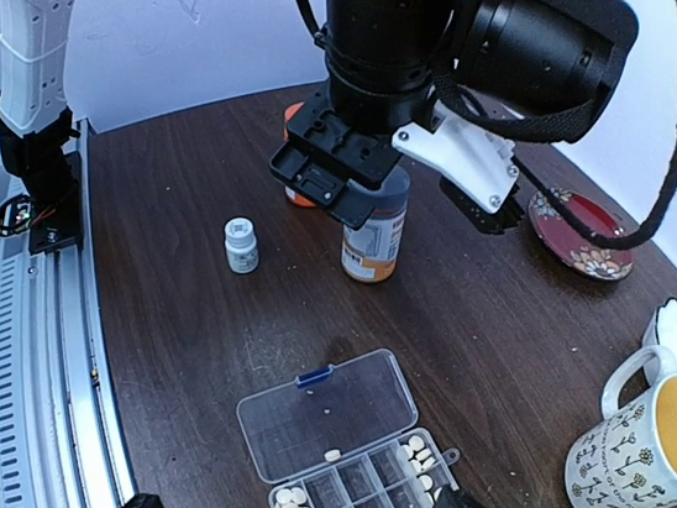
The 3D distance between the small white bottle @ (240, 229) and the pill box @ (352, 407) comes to 184 mm.
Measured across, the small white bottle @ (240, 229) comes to 27 mm.
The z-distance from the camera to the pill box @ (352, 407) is 324 mm.
